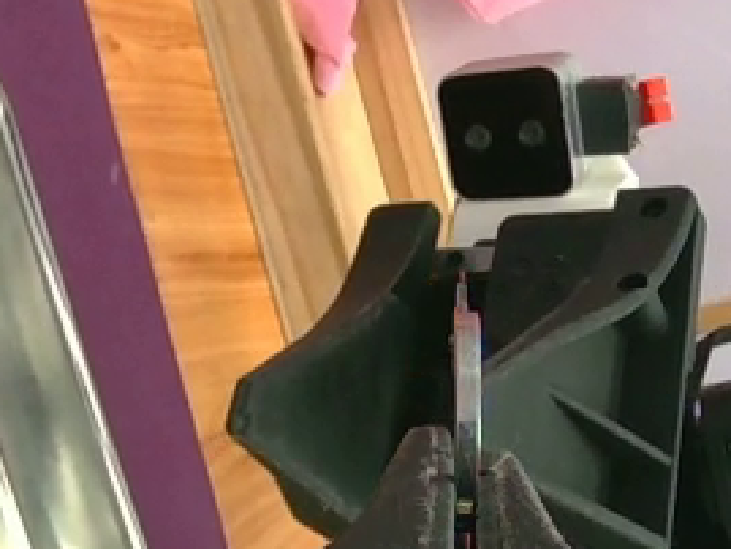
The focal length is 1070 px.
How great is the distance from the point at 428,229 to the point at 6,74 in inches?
9.36

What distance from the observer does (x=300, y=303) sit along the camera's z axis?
0.629 m

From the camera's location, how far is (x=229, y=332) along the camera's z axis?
57.4 cm

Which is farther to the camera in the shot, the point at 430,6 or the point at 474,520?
the point at 430,6

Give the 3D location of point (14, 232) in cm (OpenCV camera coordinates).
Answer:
(-12.1, -1.4, 38.2)

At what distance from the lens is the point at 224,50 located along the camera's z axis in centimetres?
63.4

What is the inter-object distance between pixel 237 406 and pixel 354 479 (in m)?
0.046

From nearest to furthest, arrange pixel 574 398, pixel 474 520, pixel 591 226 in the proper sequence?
pixel 474 520 → pixel 574 398 → pixel 591 226

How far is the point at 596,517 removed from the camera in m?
0.222

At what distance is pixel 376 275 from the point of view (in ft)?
0.947

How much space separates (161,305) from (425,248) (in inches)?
9.79

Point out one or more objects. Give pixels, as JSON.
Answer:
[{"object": "thin metal instrument", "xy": [466, 357]}]

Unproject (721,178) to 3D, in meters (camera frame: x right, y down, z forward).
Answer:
(0.260, -0.071, 0.760)

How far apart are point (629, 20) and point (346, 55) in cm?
20.8

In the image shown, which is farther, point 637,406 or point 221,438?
point 221,438

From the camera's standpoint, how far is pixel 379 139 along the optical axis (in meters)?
0.835

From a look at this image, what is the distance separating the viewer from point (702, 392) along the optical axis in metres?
0.329

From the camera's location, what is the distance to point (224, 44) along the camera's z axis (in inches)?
24.95
